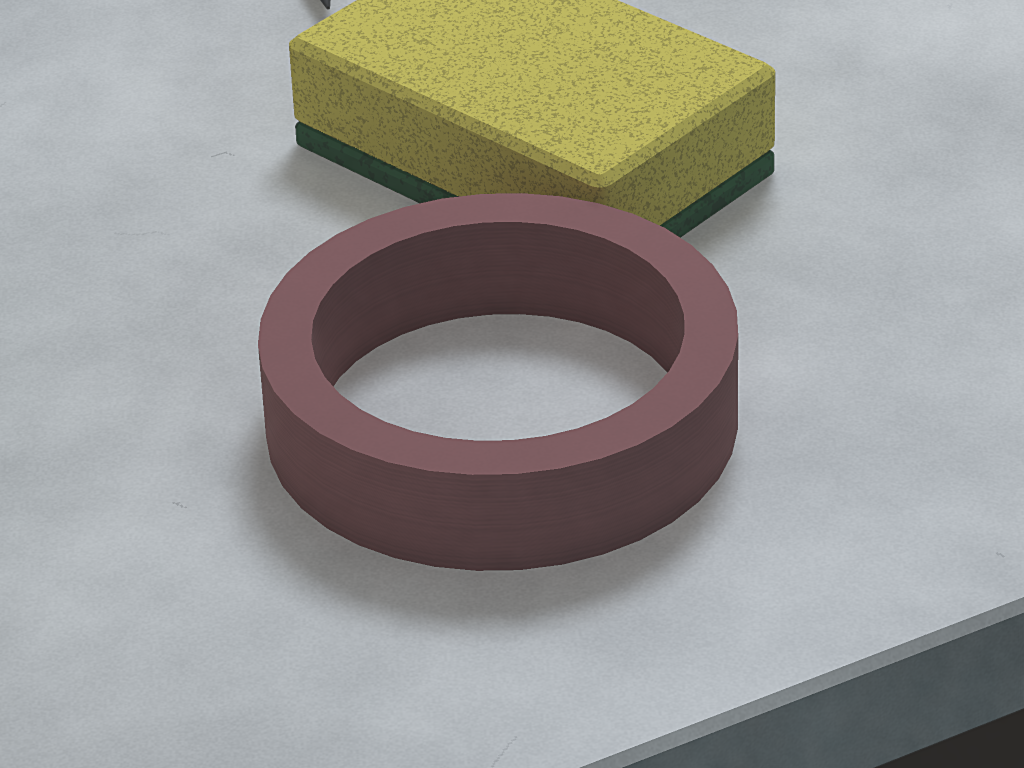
Input: How far back from the lens is the surface at (460,19)? Roughly is fine. Reply in plain English.
Output: Its depth is about 869 mm.
Input: I'm wondering how far the surface at (273,308) is from the sponge @ (535,104). Roughly is fine. Reply in plain English.
Output: Looks like 87 mm.
Input: Is the surface at (662,52) out past 1800 mm from the camera?
Output: No
Input: Distance of the sponge @ (535,104) from camera < 2000 mm?
Output: Yes
Input: Give me the direct distance from the surface at (460,19) to the surface at (718,454). Roughly is fine. Reply in plain English.
Output: They're about 145 mm apart.
Input: Would you say the surface at (571,285) lies more than 1000 mm from where the camera is?
Output: No
Input: how far apart the surface at (662,52) and the surface at (555,463)
Roughly is fine. Reply in plain English.
Output: Close to 144 mm.
Input: What's the distance to the surface at (392,237) from the camera position? Roughly is fine. Reply in plain English.
Output: Looks like 809 mm.
